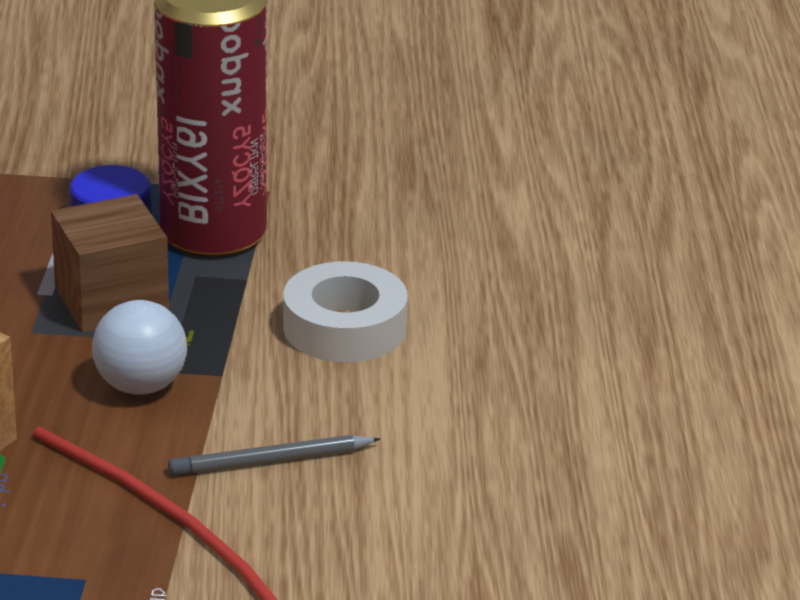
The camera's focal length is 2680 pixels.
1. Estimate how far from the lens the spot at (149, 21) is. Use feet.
Approximately 5.1 ft
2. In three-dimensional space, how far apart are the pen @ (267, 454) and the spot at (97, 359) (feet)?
Approximately 0.3 ft
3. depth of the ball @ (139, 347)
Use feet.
Approximately 3.9 ft
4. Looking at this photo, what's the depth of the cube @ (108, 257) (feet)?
Approximately 4.1 ft
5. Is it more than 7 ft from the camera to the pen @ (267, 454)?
No
